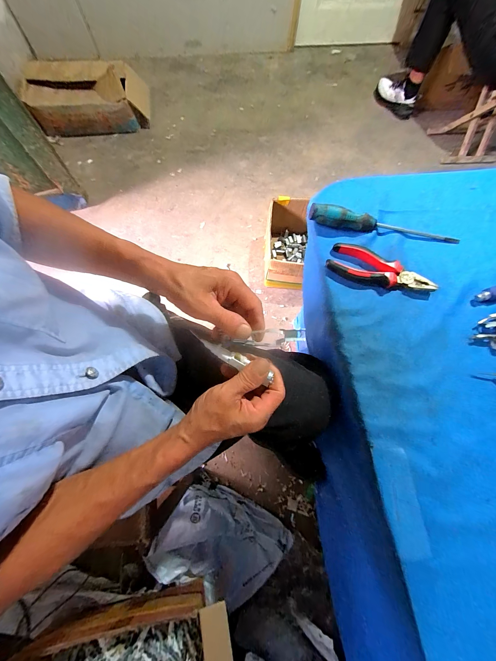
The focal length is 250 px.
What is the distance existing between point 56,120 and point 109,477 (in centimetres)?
172.7

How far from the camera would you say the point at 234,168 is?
128.5cm

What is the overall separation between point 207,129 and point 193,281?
151.2cm

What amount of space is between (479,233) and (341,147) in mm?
1257

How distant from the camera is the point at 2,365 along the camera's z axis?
0.217 meters

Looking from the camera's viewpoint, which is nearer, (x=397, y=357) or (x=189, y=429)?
(x=189, y=429)

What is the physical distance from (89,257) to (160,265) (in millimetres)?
92

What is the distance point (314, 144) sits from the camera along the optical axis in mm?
1350

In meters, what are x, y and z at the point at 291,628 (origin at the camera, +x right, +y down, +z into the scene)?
(0.116, 0.798, 0.662)

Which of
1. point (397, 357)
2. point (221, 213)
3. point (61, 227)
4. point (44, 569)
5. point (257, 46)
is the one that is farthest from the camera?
point (257, 46)

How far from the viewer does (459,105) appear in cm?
131.7

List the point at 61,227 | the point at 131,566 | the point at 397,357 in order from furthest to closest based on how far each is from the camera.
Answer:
the point at 131,566 → the point at 397,357 → the point at 61,227

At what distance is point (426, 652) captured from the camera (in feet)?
0.809

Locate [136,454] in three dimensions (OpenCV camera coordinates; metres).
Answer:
(-0.125, 0.139, 0.277)

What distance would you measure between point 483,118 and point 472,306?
1.548 metres

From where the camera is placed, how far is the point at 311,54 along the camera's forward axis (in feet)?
5.226

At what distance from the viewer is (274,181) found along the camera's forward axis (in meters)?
1.281

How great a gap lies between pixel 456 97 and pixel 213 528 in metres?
2.266

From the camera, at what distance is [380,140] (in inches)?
54.38

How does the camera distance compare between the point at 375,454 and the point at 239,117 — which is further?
the point at 239,117

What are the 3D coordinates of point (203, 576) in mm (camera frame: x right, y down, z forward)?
(-132, 737, 741)

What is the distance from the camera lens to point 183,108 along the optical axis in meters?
1.428
